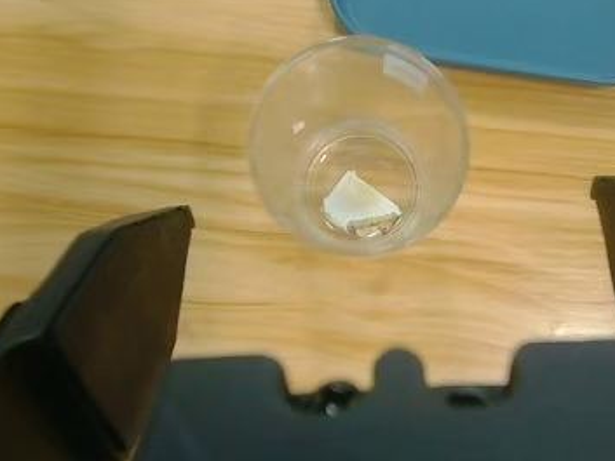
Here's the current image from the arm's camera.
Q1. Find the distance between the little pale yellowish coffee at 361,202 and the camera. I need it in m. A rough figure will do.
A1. 0.24 meters

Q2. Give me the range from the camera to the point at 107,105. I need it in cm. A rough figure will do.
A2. 26 centimeters

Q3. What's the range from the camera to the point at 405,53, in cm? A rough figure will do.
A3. 17 centimeters

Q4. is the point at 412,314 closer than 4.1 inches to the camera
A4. Nope

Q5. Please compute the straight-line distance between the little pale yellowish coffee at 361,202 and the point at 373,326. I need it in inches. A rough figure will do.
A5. 2 inches

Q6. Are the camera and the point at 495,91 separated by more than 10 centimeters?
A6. Yep

